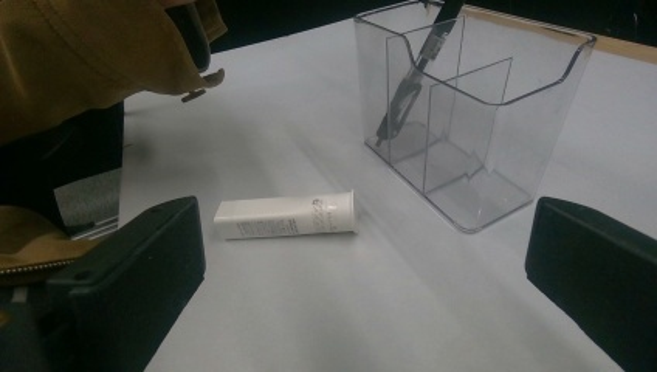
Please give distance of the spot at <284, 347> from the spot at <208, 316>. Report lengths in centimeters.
4.7 cm
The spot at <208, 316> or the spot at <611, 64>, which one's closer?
The spot at <208, 316>
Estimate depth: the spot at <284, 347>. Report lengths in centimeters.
16.3 cm
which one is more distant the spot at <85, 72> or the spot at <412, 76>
The spot at <85, 72>
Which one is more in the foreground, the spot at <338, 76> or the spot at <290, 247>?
The spot at <290, 247>
